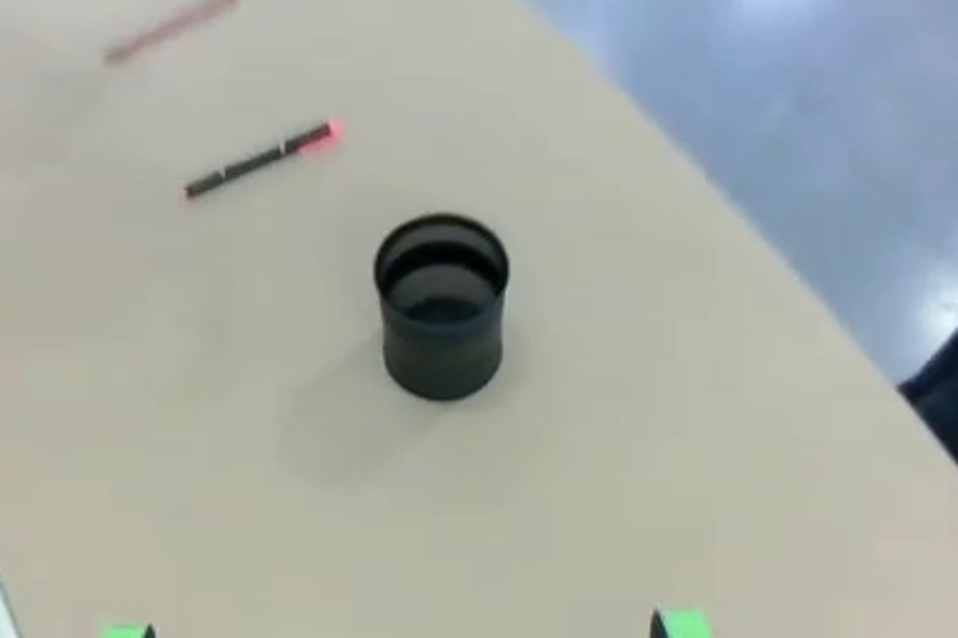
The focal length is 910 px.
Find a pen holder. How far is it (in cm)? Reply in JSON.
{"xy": [443, 266], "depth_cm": 58.8}
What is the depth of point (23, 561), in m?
0.579
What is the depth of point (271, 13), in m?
0.801
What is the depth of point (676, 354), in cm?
61.6
